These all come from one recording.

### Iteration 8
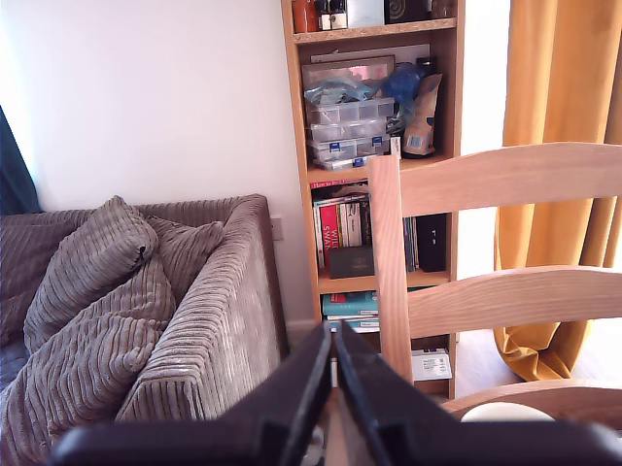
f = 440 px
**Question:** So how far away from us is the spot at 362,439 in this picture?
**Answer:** 9.1 cm


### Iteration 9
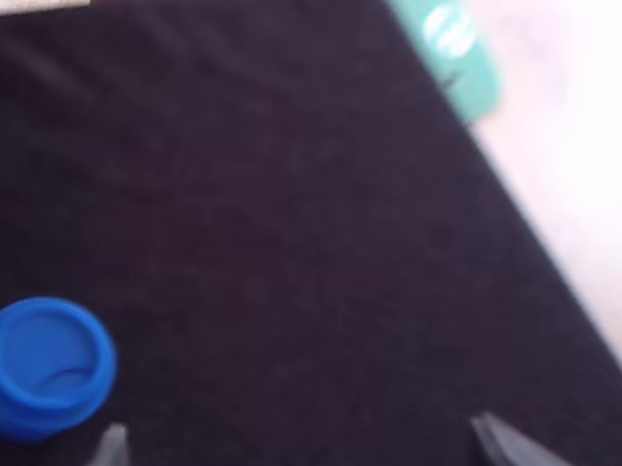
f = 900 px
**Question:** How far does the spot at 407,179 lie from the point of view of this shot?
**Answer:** 38.0 cm

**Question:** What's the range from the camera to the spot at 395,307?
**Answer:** 34.6 cm

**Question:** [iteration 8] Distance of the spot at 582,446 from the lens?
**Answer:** 5.2 cm

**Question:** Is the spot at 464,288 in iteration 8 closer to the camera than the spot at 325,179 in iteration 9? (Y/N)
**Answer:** N

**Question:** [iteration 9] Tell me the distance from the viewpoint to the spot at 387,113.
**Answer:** 39.3 cm

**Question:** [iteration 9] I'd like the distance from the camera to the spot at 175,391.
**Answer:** 29.0 cm

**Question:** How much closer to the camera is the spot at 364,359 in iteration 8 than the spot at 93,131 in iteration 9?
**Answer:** 21.9 cm

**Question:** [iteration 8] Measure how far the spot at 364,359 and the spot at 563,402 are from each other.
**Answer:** 47.4 cm

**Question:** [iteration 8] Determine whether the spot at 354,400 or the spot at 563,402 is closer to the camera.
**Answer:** The spot at 354,400

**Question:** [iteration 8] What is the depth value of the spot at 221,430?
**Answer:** 5.6 cm

